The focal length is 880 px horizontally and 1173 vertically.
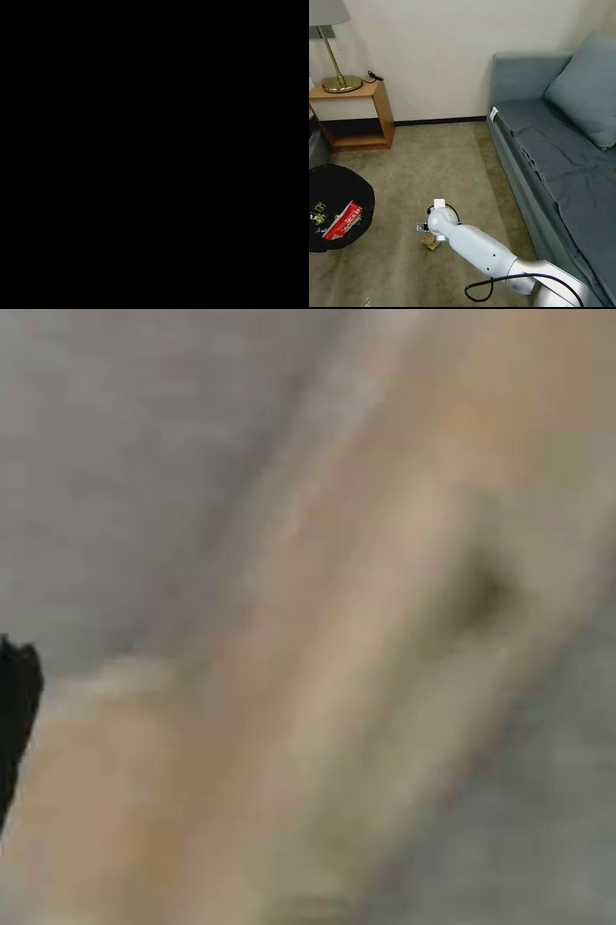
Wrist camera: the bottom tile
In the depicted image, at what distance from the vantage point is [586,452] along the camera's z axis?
0.147 meters

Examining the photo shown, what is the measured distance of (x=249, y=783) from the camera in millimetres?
159

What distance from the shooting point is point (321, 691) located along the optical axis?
0.151m

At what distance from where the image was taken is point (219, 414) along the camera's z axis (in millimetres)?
212

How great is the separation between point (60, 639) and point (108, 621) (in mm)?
13

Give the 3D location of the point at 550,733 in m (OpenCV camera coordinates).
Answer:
(0.055, 0.020, 0.199)

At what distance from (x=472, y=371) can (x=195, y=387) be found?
86mm

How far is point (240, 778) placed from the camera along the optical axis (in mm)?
161

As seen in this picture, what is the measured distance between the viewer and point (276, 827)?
0.159 m

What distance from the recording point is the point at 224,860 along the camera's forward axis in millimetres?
162

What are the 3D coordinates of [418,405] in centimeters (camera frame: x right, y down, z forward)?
(1.9, -2.7, 15.1)

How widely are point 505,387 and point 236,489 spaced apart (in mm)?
82

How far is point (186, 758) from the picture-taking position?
169mm

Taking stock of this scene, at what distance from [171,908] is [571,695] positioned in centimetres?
9.6

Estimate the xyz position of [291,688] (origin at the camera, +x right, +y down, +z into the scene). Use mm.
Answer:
(-3, 10, 156)

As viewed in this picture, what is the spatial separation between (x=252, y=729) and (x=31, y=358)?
4.08 inches

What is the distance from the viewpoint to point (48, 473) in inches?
8.58
